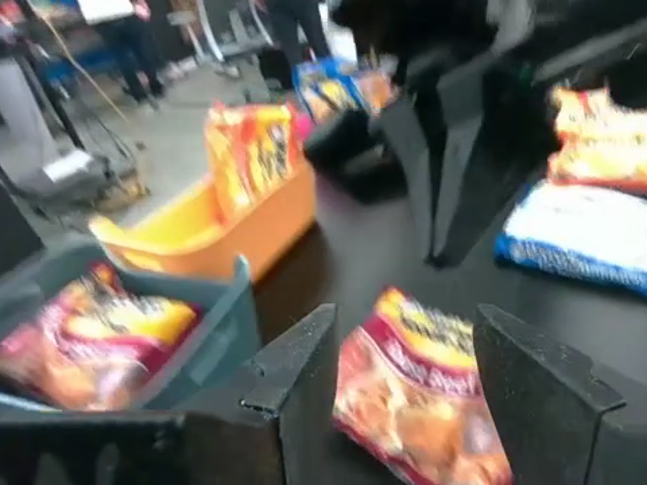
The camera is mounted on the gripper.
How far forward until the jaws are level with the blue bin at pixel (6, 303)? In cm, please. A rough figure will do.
20
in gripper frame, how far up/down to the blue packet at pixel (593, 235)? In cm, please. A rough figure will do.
down: 6
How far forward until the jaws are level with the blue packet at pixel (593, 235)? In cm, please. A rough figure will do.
25
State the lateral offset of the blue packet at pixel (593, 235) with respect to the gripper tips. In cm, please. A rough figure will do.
right: 18
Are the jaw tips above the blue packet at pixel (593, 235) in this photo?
no
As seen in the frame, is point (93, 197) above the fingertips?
yes
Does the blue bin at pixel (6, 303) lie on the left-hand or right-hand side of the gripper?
left
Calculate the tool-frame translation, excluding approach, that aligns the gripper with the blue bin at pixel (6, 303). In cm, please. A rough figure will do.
left: 29 and down: 10
